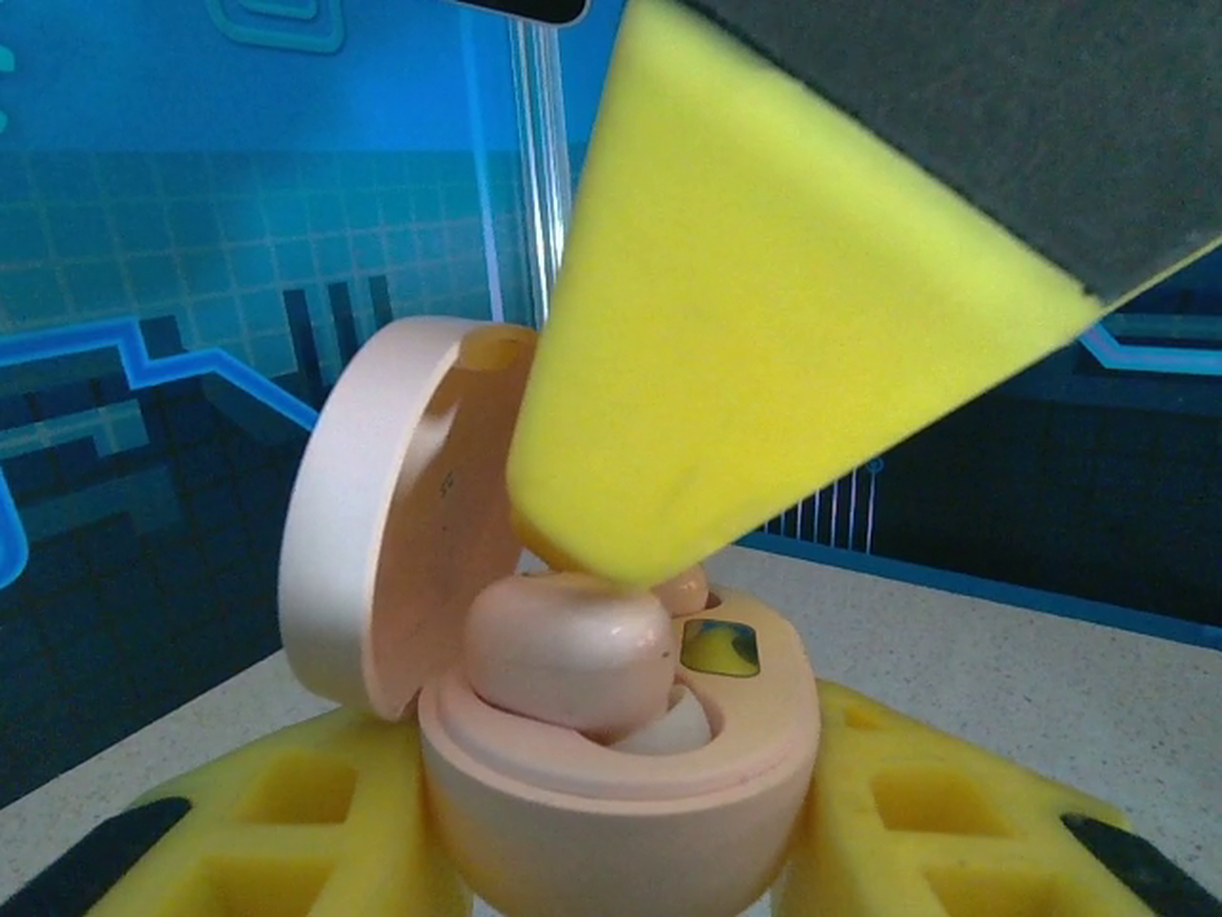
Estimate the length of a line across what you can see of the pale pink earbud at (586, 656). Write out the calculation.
Real span: about 2.0 cm
Edges: (467, 627), (673, 677)
Apparent span = sqrt((673 - 467)^2 + (677 - 627)^2) = 212 px
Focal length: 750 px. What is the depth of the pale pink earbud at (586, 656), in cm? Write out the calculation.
Depth = focal length * real span / apparent span = 750 * 2.0 / 212 = 7.1 cm
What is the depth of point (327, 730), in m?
0.081
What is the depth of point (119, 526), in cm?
52.1
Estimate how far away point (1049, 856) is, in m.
0.062
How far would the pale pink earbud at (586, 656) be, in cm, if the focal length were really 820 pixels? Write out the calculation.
Depth = focal length * real span / apparent span = 820 * 2.0 / 212 = 7.7 cm
